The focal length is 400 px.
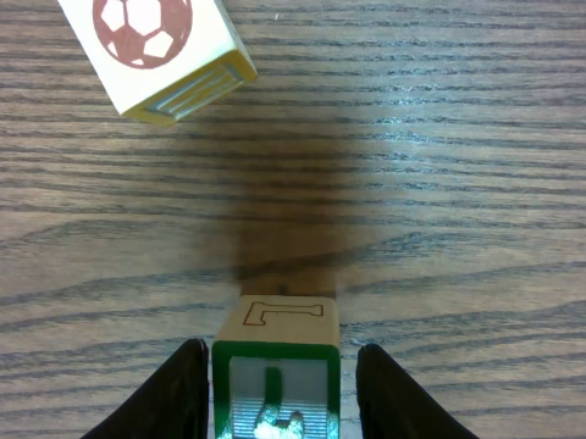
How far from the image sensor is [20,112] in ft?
0.381

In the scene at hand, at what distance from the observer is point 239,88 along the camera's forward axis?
0.362 feet

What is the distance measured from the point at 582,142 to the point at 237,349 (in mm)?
105

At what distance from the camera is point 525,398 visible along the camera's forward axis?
4.65 inches

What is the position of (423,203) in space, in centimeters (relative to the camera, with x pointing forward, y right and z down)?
(11.2, 3.7, -0.5)

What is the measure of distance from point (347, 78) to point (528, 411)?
112mm

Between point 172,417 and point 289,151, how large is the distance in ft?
0.236

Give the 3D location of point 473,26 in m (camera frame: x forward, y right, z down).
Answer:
(0.104, 0.048, -0.051)

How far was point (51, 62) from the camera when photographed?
0.113m

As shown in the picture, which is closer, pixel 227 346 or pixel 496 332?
pixel 227 346

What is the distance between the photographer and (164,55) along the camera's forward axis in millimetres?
81

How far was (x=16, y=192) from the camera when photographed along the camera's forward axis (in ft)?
0.393

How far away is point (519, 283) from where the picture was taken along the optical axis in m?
0.113

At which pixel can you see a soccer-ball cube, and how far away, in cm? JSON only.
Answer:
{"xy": [155, 49], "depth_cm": 8.1}

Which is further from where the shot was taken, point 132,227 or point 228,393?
point 132,227

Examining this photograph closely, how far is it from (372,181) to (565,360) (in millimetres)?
78

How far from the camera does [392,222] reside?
0.113 metres
